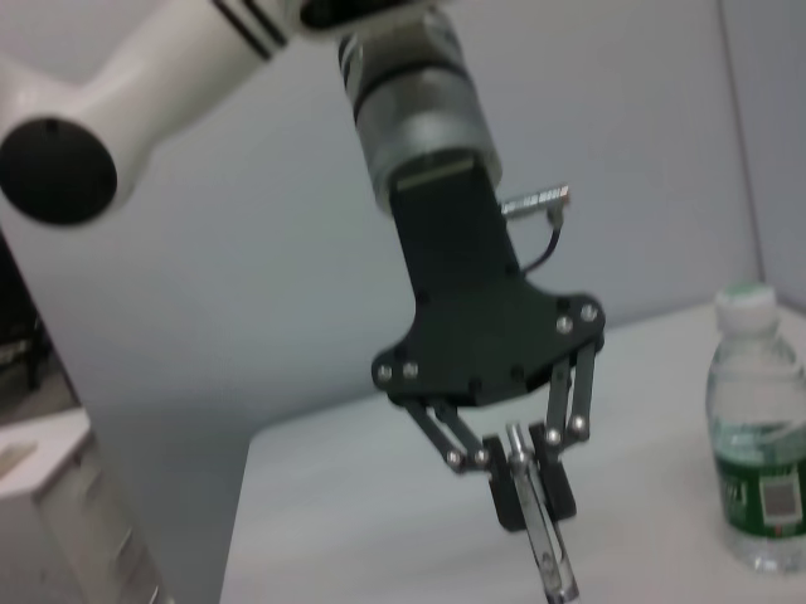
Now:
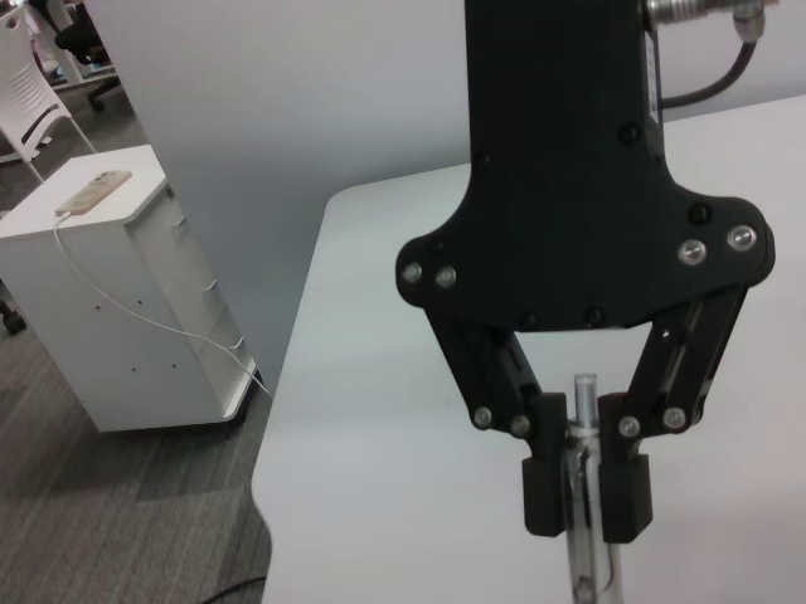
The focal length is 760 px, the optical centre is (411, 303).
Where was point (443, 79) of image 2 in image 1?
[346, 325]
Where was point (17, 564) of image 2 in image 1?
out of view
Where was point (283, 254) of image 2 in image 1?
[207, 496]
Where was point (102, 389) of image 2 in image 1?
out of view
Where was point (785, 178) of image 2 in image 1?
[630, 380]
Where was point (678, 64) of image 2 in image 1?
hidden
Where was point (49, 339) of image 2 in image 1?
out of view
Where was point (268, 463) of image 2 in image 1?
out of view
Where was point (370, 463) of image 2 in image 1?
out of view
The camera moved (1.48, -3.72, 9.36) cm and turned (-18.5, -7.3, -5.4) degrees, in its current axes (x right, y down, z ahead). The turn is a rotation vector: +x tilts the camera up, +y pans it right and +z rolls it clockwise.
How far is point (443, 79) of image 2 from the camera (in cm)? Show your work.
Match in image 1: (346, 325)
Lens distortion: small
With the camera's turn undone = (346, 325) rotated by (18.5, 7.3, 5.4) degrees = (453, 71)
Disparity in x = 453 − 443 = 10 px
Pixels from centre = 453 − 411 = 42 px
Depth = (focal length × move right − pixels from centre × move ahead) / disparity = (760 × 1.48 − 42 × 9.36) / 10 = (1124.8 − 393.12) / 10 = 731.68 / 10 = 73.2 cm
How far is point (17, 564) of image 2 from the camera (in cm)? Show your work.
Match in image 1: out of view, so can't triangulate
Estimated depth ≈ 150.9 cm
